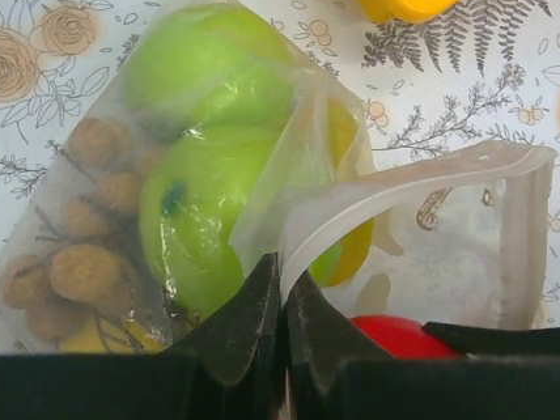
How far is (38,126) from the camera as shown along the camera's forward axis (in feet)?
0.906

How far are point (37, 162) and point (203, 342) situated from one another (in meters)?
0.230

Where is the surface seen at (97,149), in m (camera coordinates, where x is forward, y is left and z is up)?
(0.267, 0.095, 0.031)

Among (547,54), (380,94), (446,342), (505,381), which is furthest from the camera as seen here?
(547,54)

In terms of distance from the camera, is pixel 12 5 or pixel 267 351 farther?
pixel 12 5

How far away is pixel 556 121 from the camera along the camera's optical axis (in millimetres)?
342

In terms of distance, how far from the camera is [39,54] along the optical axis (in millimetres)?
275

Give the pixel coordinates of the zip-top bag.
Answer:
(455, 255)

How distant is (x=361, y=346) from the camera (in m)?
0.084

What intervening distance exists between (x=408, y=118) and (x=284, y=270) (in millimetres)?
218

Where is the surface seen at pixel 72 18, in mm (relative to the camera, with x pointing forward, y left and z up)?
(278, 113, 104)

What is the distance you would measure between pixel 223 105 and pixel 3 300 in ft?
0.521

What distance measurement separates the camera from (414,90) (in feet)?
1.050

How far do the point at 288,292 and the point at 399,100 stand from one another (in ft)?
0.763

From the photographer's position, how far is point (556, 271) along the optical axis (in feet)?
1.129

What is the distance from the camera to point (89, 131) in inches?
10.81

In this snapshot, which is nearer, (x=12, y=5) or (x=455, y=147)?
(x=12, y=5)

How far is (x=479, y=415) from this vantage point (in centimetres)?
3.1
